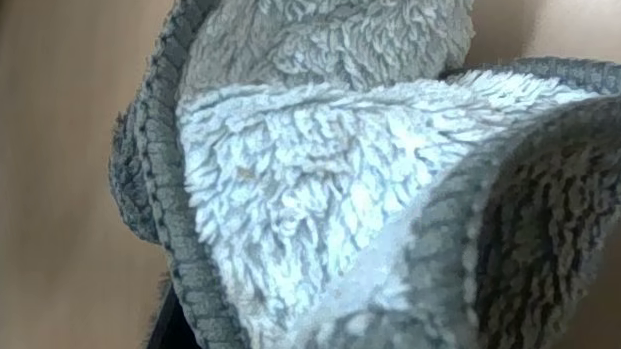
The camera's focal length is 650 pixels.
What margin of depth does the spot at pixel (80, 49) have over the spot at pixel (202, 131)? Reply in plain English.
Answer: Something like 92 millimetres.
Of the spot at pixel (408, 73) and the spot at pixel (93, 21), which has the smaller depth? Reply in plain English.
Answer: the spot at pixel (408, 73)
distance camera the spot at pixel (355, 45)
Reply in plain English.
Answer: 115 millimetres, roughly.
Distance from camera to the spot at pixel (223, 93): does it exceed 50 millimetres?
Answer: yes
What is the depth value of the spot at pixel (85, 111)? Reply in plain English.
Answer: The camera is 191 millimetres from the spot at pixel (85, 111).
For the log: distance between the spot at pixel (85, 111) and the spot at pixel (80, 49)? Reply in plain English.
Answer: The distance is about 19 millimetres.
